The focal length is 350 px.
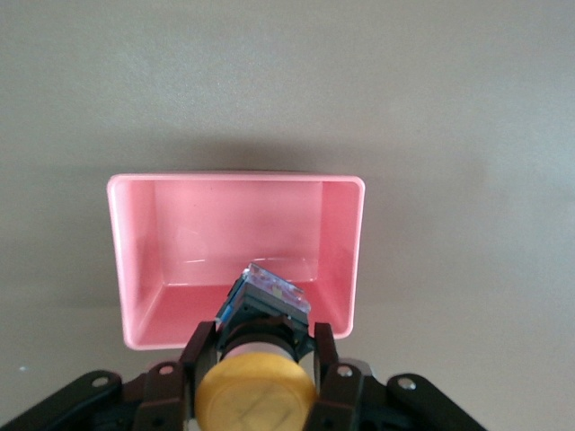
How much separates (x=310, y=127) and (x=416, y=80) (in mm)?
91

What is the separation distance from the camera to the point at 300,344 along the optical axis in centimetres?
14.4

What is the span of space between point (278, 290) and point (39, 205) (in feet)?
0.658

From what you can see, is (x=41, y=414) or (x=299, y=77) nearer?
(x=41, y=414)

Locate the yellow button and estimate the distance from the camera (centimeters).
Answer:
(256, 388), 10.4 centimeters

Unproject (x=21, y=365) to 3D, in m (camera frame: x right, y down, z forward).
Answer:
(-0.218, 0.121, 0.280)

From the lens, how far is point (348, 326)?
0.237 m

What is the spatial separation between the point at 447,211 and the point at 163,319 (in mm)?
246

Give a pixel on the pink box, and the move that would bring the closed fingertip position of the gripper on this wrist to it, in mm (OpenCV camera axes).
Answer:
(236, 250), offset (-32, -32, 117)

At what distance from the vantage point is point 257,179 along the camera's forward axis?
21.0 centimetres

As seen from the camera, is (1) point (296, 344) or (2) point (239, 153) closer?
(1) point (296, 344)

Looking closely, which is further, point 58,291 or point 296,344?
point 58,291

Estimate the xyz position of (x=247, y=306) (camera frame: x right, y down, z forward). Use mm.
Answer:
(-18, 37, 144)

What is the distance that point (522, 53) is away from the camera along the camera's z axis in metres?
0.275

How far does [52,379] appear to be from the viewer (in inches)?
11.29

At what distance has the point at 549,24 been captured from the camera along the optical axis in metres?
0.272

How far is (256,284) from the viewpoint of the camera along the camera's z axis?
0.526 ft

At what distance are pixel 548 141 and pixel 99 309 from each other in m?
0.403

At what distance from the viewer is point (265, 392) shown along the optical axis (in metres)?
0.104
